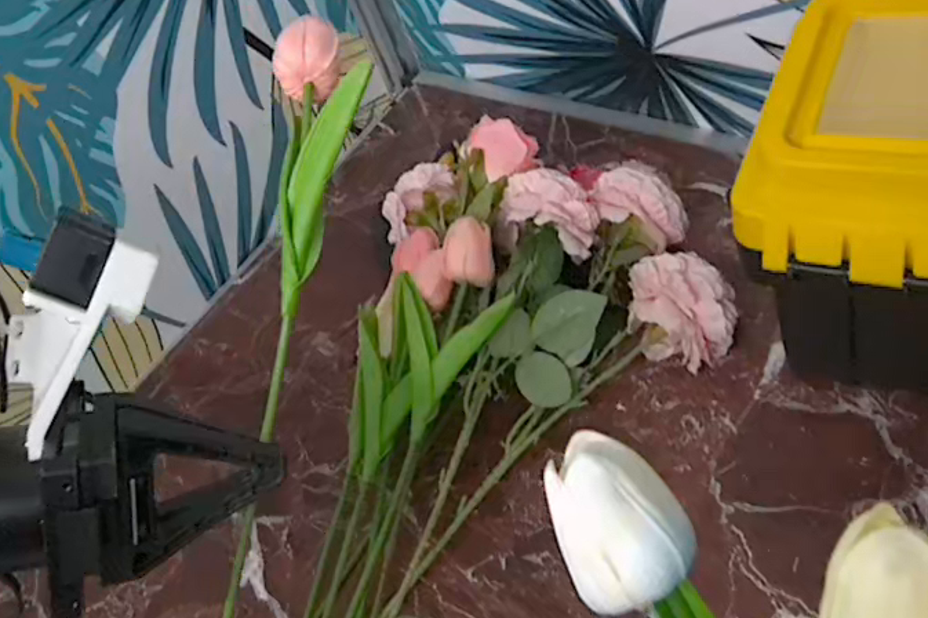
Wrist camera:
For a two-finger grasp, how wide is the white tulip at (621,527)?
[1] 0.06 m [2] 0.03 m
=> [2]
